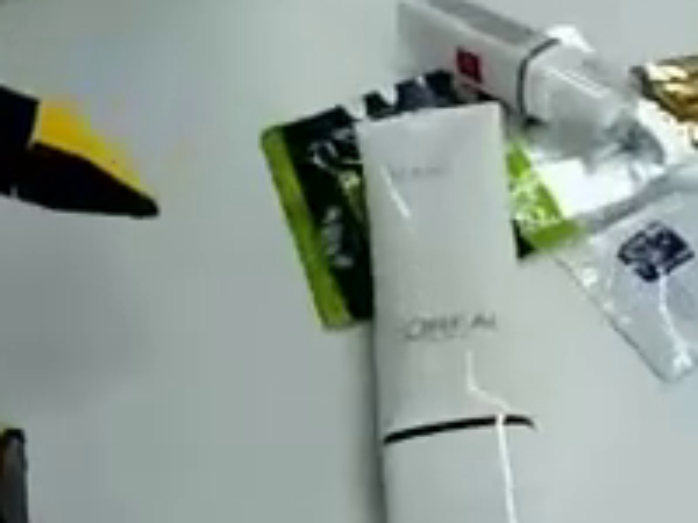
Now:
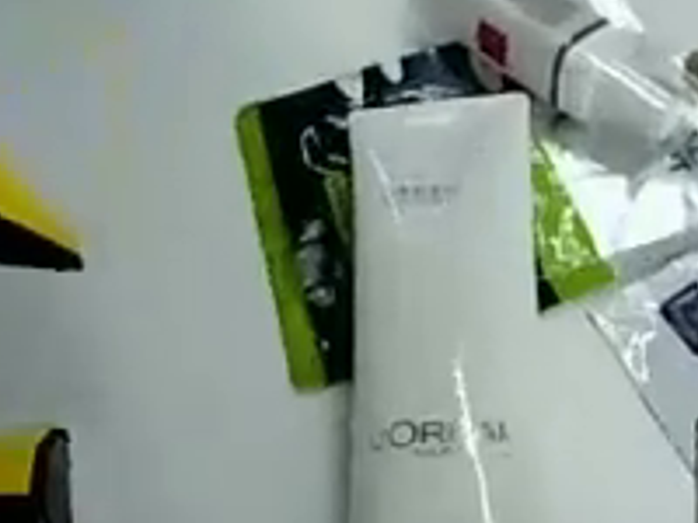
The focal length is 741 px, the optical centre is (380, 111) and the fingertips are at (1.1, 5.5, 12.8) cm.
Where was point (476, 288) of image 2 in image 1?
[466, 240]
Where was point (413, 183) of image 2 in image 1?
[412, 166]
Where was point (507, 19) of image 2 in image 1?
[479, 44]
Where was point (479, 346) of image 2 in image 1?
[473, 281]
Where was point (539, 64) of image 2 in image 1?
[506, 76]
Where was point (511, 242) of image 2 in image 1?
[492, 207]
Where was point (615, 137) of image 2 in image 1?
[572, 131]
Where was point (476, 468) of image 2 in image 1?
[475, 365]
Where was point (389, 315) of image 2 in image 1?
[399, 260]
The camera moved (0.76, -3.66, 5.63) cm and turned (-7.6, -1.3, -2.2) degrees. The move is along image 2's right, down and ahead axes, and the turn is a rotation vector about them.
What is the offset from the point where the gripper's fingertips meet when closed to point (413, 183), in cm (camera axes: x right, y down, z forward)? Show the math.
Match in image 1: (412, 166)
Lens distortion: small
Without the rotation = (412, 166) rotated by (7.6, 1.3, 2.2) degrees = (429, 69)
Parallax in y = 69 - 183 = -114 px
Pixels from centre = 69 - 111 = -42 px
Depth = (focal length · move down - pixels from centre · move ahead) / parallax = (741 · (-3.66) - (-42) · 5.63) / (-114) = (-2712.06 - (-236.46)) / (-114) = -2475.6 / (-114) = 21.7 cm
Right of the camera = (x - centre x) · depth / focal length = (413 - 380) · 21.7 / 741 = 1.0 cm
Down from the camera = (y - centre y) · depth / focal length = (183 - 111) · 21.7 / 741 = 2.1 cm
Offset = (right, down, depth) - fingertips = (1.0, 2.1, 21.7) - (1.1, 5.5, 12.8) = (-0.1, -3.4, 8.9) cm
Would closing now pinch that exact spot? no
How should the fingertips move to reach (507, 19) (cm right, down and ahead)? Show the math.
Match in image 1: (479, 44)
Lens distortion: small
Without the rotation = (479, 44) rotated by (7.6, 1.3, 2.2) degrees = (503, -53)
Parallax in y = -53 - 19 = -72 px
Pixels from centre = -53 - 111 = -164 px
Depth = (focal length · move down - pixels from centre · move ahead) / parallax = (741 · (-3.66) - (-164) · 5.63) / (-72) = (-2712.06 - (-923.32)) / (-72) = -1788.74 / (-72) = 24.8 cm
Right of the camera = (x - centre x) · depth / focal length = (507 - 380) · 24.8 / 741 = 4.3 cm
Down from the camera = (y - centre y) · depth / focal length = (19 - 111) · 24.8 / 741 = -3.1 cm
Offset = (right, down, depth) - fingertips = (4.3, -3.1, 24.8) - (1.1, 5.5, 12.8) = (3.2, -8.6, 12.0) cm
Would closing now pinch that exact spot? no
